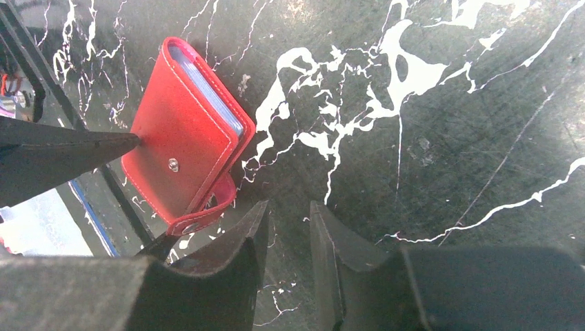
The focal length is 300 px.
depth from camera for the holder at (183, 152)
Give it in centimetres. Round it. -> 17 centimetres
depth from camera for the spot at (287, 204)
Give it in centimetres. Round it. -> 17 centimetres
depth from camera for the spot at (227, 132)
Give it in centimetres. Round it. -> 15 centimetres
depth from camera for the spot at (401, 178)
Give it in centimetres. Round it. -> 13 centimetres
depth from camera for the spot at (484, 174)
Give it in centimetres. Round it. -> 11 centimetres
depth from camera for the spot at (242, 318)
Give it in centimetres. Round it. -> 7 centimetres
